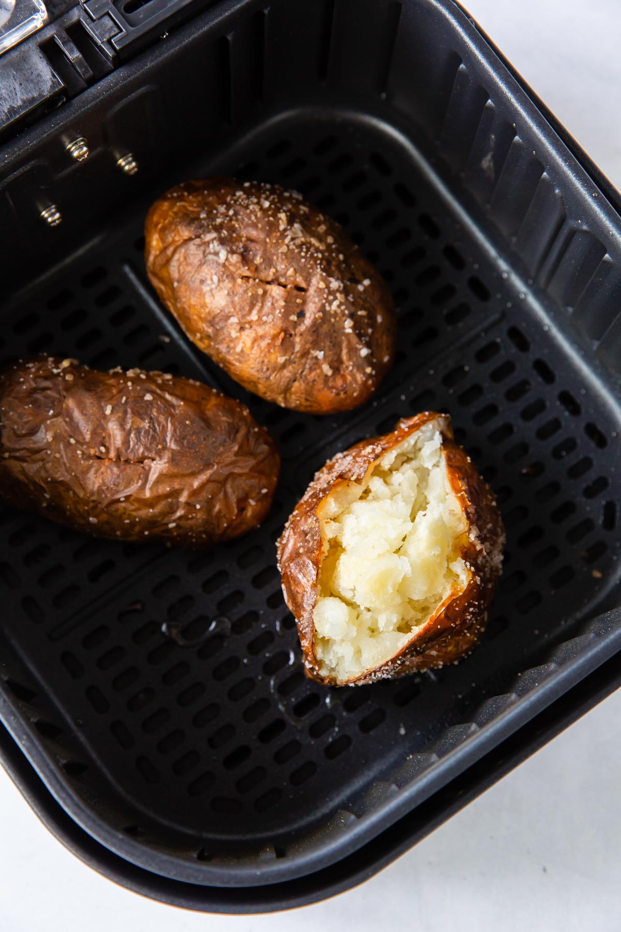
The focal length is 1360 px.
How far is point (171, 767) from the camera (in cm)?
53.2
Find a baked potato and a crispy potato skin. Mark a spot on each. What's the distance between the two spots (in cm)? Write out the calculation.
Baked potato: at (392, 555), depth ≈ 48.6 cm
Crispy potato skin: at (449, 614), depth ≈ 48.0 cm
Offset across the image ≈ 2.8 cm
Depth offset = 48.6 - 48.0 = 0.6 cm
Total distance = √(offset across the image² + depth offset²) = √(2.8² + 0.6²) = 2.9 cm
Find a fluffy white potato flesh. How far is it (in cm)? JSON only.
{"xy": [387, 555], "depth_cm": 48.7}
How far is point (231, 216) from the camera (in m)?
0.518
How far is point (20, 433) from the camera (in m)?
0.511
